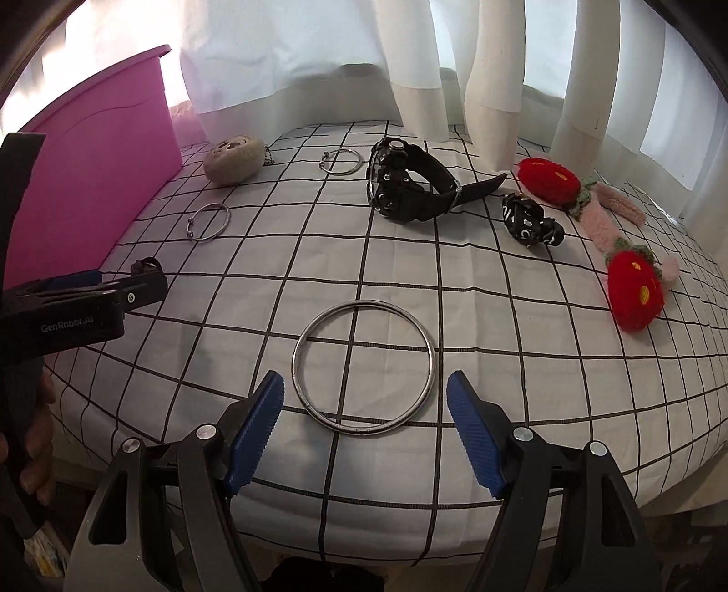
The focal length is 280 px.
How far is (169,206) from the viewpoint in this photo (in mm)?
235

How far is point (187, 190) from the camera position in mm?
251

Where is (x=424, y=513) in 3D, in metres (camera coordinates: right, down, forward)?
(0.026, 0.089, 0.095)

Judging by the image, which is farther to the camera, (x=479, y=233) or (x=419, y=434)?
(x=479, y=233)

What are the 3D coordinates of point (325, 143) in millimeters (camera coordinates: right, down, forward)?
(-46, -192, 278)

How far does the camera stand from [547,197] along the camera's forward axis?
0.677 ft

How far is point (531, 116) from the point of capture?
27.1 cm

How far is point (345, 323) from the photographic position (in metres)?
0.150

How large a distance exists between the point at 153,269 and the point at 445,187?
9.24 inches

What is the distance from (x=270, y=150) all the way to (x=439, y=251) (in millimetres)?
247

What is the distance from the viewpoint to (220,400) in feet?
0.414

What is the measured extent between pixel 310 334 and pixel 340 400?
0.133ft

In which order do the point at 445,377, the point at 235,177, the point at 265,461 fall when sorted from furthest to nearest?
the point at 235,177
the point at 445,377
the point at 265,461

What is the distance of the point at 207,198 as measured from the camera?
0.233 m

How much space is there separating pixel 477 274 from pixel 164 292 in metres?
0.197

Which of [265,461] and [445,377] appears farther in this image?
[445,377]

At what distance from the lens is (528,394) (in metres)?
0.122
